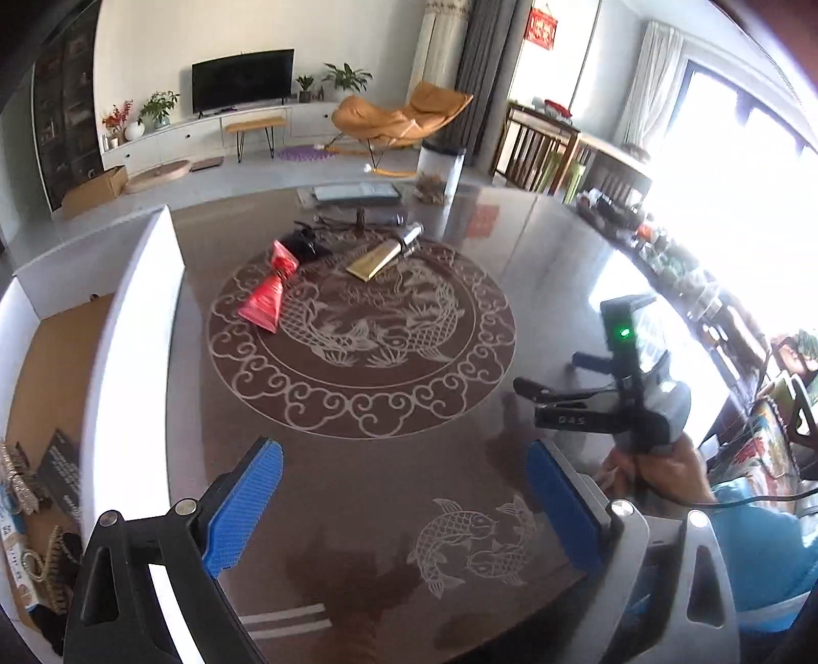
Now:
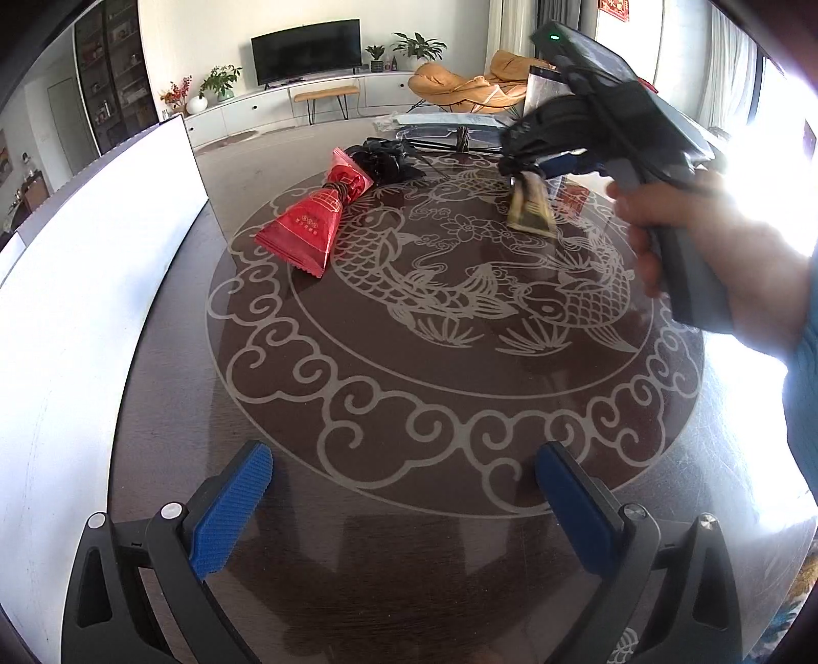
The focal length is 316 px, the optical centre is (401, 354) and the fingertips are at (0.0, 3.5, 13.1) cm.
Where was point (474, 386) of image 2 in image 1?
[353, 383]
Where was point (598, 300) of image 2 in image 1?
[430, 333]
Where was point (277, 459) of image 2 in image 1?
[268, 427]
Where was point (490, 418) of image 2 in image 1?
[361, 397]
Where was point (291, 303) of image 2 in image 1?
[260, 347]
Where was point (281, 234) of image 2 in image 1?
[252, 309]
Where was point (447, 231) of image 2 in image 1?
[343, 299]
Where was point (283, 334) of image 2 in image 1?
[259, 364]
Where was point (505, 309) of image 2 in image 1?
[371, 345]
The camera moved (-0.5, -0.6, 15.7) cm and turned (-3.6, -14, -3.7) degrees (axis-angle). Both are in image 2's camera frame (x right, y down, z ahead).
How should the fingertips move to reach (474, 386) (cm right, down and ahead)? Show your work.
In image 1: (353, 383)
Lens distortion: small
Without the rotation = (353, 383) rotated by (3.6, 14, 3.7) degrees = (430, 362)
Shift in x = 430 - 474 = -44 px
Pixels from centre = 430 - 401 = 29 px
Depth = (focal length * move right - pixels from centre * move ahead) / shift = (316 * (-0.5) - 29 * 15.7) / (-44) = (-158 - 455.3) / (-44) = -613.3 / (-44) = 13.9 cm
Right of the camera = (x - centre x) * depth / focal length = (474 - 401) * 13.9 / 316 = 3.2 cm
Down from the camera = (y - centre y) * depth / focal length = (386 - 354) * 13.9 / 316 = 1.4 cm
From the fingertips = (right, down, depth) - fingertips = (3.2, 1.4, 13.9) - (0.0, 3.5, 13.1) = (3.2, -2.1, 0.8) cm
Between the fingers? maybe
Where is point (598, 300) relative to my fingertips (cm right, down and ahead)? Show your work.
In image 1: (430, 333)
Lens distortion: too large to triangulate
Estimated depth: about 16.2 cm
Right of the camera: about 11.9 cm
Down from the camera: about -3.3 cm
From the fingertips = (right, down, depth) - fingertips = (11.9, -3.3, 16.2) - (0.0, 3.5, 13.1) = (11.9, -6.8, 3.1) cm
Between the fingers? no
